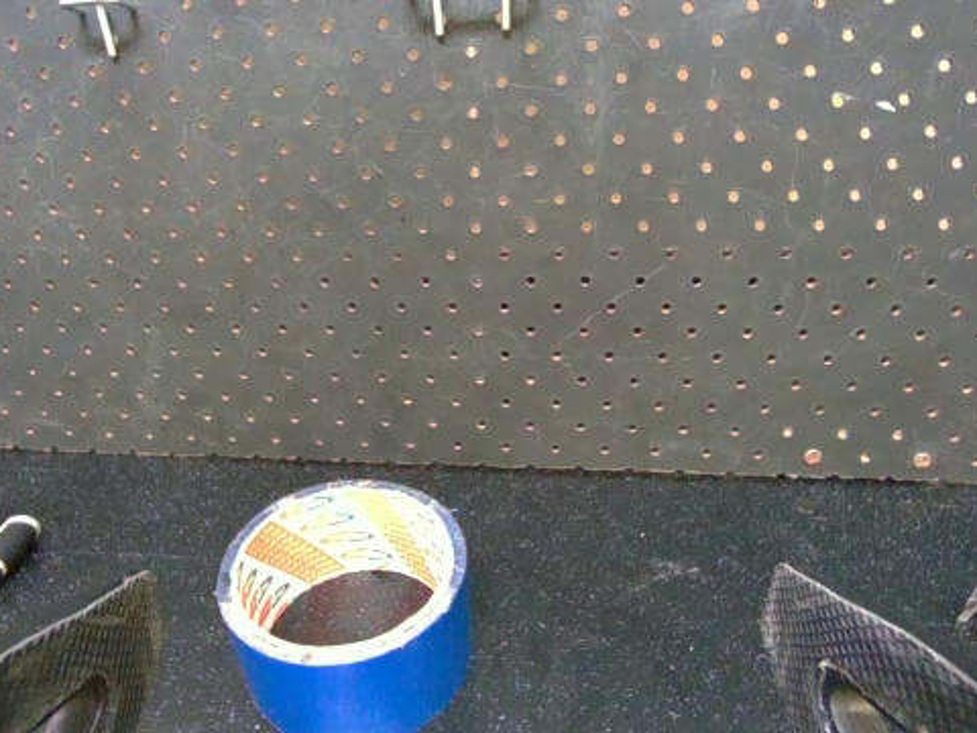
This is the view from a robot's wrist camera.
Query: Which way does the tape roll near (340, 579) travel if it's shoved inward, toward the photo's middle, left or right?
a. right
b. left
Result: a
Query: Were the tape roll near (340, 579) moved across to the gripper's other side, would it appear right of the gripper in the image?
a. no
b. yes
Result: b
